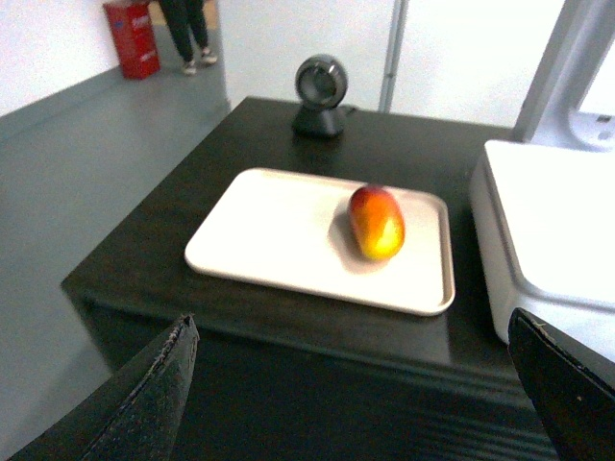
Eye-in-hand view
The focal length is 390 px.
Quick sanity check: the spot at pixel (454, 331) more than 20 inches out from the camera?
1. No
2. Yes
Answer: 1
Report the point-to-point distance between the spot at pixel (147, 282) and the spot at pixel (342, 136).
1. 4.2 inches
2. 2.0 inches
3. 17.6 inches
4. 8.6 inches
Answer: 3
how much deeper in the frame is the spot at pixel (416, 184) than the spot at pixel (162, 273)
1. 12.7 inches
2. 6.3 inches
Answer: 2
